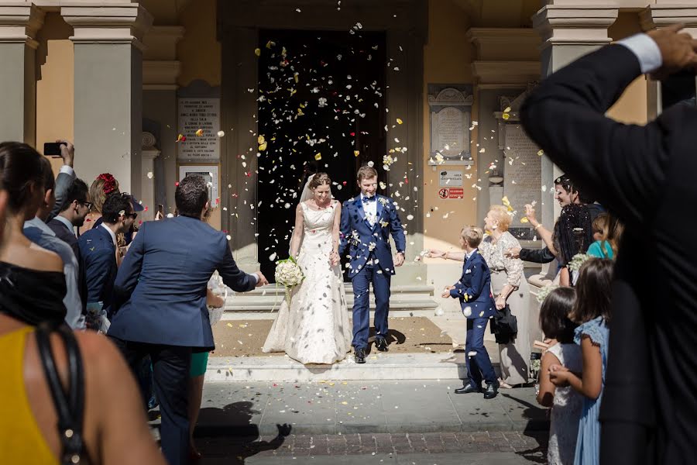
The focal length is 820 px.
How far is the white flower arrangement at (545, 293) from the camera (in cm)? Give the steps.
Opposite edges: (557, 284), (538, 303)
Actual size ≈ 16.7 cm
Apparent size = sqrt((557 - 538)^2 + (303 - 284)^2) = 27 px
Distance = focal length * actual size / apparent size = 820 * 16.7 / 27 = 507.2 cm
